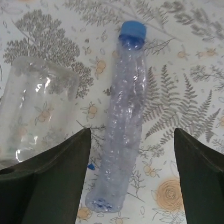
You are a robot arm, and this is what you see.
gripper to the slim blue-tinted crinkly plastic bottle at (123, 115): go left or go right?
left
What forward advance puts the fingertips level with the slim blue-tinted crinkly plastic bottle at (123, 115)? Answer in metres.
0.088
